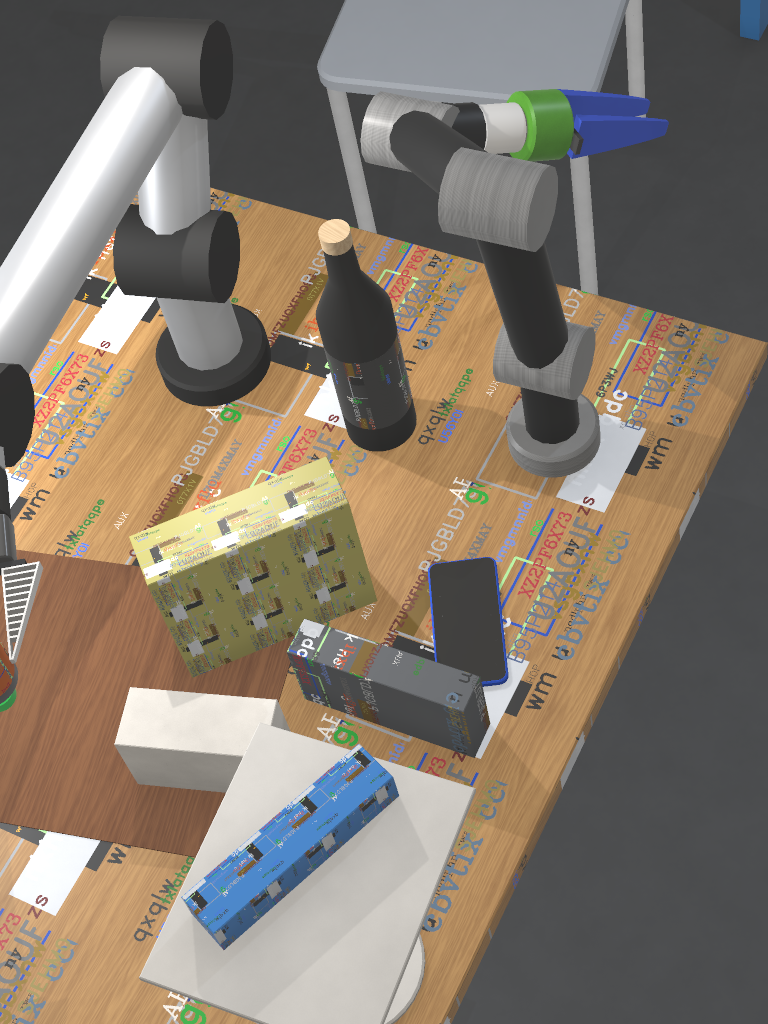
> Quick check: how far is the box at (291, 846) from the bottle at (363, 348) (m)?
~0.55 m
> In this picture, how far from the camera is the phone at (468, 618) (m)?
Its depth is about 1.76 m.
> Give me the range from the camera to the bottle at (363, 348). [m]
The bottle at (363, 348) sits about 1.76 m away.
